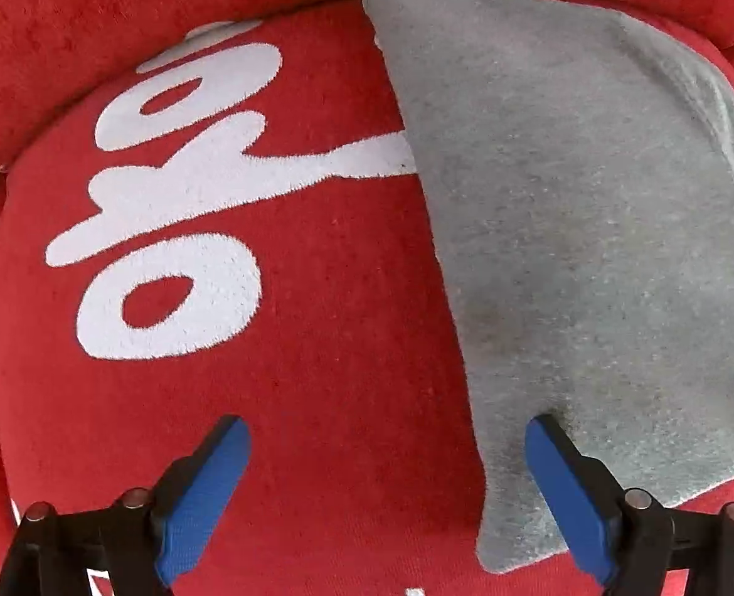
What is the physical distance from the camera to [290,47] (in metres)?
0.204

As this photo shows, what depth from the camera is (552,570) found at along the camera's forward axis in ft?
0.464

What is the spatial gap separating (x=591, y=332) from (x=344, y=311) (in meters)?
0.100

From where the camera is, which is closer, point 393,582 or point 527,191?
point 527,191

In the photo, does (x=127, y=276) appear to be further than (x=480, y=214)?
Yes

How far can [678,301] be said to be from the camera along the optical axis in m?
0.110

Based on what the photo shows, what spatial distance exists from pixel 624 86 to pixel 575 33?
4.5 centimetres

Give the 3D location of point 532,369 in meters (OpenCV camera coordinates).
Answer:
(0.053, 0.023, 0.115)

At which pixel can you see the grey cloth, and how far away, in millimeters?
(604, 236), 115 millimeters

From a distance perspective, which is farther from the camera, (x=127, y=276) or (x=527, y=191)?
(x=127, y=276)

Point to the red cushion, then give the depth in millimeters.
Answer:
[271, 386], 163 millimeters

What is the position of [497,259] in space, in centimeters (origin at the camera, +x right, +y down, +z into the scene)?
(4.3, -1.3, 12.2)

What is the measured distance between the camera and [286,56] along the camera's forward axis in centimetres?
20.2

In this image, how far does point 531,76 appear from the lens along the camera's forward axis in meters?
0.133

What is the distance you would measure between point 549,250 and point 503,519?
0.093 m

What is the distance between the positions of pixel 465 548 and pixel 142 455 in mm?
164

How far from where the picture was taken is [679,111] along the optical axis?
13.0 cm

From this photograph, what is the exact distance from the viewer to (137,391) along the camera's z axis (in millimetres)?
168

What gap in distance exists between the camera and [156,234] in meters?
0.183
